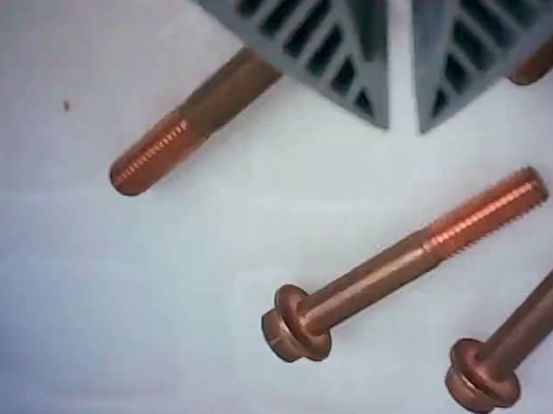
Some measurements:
distance from camera to the spot at pixel column 272, row 360?
A: 0.317 m
B: 0.155 m
C: 0.453 m
D: 0.222 m
B

Estimate how far from the lens the spot at pixel column 86, row 393 is.
A: 0.140 m
B: 0.275 m
A

I want to know how far the spot at pixel column 110, row 379 is from the camera.
A: 0.069 m
B: 0.301 m
C: 0.144 m
C

